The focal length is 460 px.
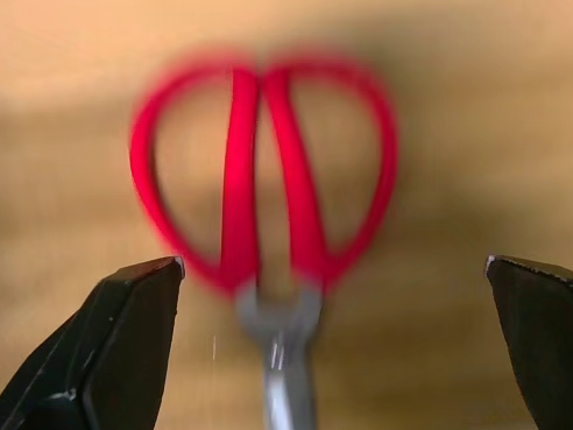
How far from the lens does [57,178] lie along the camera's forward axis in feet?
0.535

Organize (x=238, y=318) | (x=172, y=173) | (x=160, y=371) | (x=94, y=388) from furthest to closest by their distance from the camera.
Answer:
(x=172, y=173) → (x=238, y=318) → (x=160, y=371) → (x=94, y=388)

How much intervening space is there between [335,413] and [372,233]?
5.6 centimetres

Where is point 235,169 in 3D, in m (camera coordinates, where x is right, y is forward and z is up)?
(-0.017, 0.158, 0.015)

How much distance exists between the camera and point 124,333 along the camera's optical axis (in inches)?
2.78

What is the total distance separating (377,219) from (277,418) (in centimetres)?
6.9

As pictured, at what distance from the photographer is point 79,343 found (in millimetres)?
67

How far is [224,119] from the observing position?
0.167m

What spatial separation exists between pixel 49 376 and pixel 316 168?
112 mm

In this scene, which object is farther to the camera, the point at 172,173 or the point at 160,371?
the point at 172,173

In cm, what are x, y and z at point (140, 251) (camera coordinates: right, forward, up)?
(-4.8, 15.3, -1.2)

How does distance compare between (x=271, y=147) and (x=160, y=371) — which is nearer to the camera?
(x=160, y=371)

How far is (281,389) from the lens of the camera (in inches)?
5.20

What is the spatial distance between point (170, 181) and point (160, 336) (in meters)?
0.083

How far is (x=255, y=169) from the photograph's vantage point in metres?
0.161

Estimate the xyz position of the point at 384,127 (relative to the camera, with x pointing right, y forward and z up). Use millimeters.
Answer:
(34, 161, 30)

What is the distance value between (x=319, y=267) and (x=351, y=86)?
6.8cm

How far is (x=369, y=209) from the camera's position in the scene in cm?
15.3

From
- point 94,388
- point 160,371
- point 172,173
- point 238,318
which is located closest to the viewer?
point 94,388

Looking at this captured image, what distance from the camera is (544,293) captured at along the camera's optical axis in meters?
0.081

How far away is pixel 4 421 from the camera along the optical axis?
0.057 meters

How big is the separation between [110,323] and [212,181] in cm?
9.5

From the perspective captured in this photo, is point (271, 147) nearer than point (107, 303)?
No
